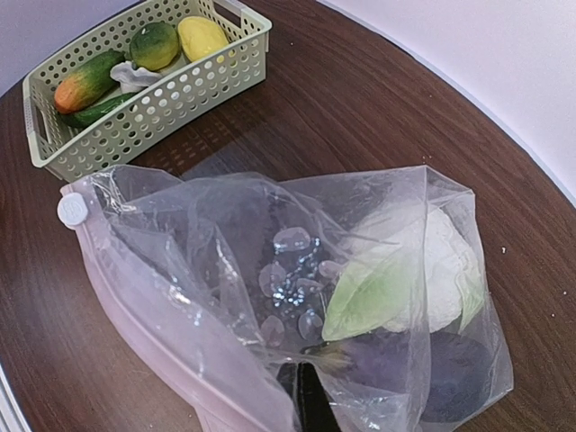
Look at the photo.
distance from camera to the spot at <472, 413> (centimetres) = 21.6
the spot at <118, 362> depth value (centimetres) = 23.2
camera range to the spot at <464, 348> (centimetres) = 23.9
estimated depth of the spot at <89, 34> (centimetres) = 30.9
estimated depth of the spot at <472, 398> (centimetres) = 22.1
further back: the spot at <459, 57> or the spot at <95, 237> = spot at <459, 57>
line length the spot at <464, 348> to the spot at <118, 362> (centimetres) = 32.8
